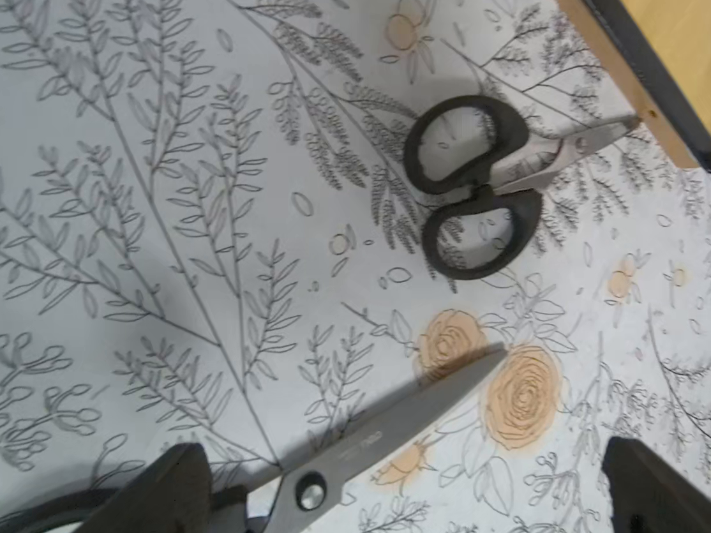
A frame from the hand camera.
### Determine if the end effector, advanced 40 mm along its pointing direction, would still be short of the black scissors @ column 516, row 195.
Yes.

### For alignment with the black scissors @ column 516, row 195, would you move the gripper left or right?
Going by the photo, right.

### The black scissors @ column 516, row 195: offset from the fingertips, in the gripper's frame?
Move 43 mm to the right, 23 mm up and 81 mm forward.

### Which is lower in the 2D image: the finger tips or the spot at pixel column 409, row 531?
In the 2D image, the spot at pixel column 409, row 531 appears lower than the finger tips.

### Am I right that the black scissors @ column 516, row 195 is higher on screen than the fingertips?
Yes.

